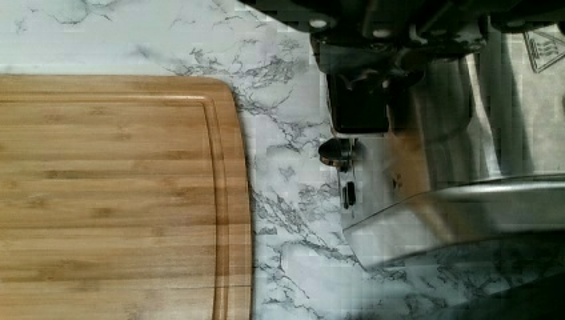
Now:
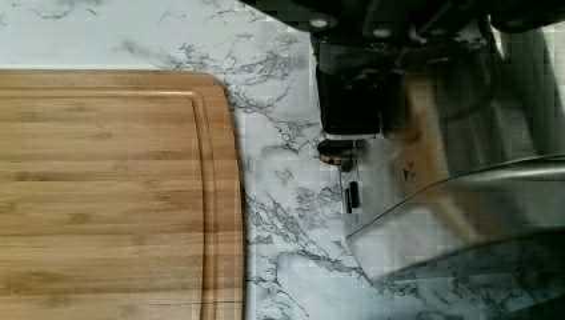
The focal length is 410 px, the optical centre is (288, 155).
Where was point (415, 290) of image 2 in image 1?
[403, 275]
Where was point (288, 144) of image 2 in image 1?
[291, 144]
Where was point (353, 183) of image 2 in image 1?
[350, 183]
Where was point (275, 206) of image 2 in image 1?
[279, 200]
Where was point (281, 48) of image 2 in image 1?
[284, 53]
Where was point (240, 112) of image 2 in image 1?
[247, 114]
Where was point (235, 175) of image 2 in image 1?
[243, 173]
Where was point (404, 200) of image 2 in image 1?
[392, 205]
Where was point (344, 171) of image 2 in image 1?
[342, 171]
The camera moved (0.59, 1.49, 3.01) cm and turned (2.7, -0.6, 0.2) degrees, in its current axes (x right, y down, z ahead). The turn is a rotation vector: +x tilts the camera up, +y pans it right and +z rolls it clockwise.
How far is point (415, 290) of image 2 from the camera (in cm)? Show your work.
Same point in image 1: (403, 275)
Lens distortion: small
Corrected for the turn = (403, 275) rotated by (-2.7, 0.6, -0.2) degrees = (410, 296)
Shift in y = 296 - 290 = 6 px, too small to triangulate
Estimated depth ≈ 28.9 cm
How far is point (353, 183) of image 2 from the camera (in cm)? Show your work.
Same point in image 1: (350, 183)
Lens distortion: small
Corrected for the turn = (350, 183) rotated by (-2.7, 0.6, -0.2) degrees = (355, 202)
Shift in y = 202 - 183 = 19 px
Pixels from centre = 202 - 155 = 47 px
Depth = (focal length * move down - pixels from centre * move ahead) / shift = (410 * 1.49 - 47 * 3.01) / 19 = (610.9 - 141.47) / 19 = 469.43 / 19 = 24.7 cm
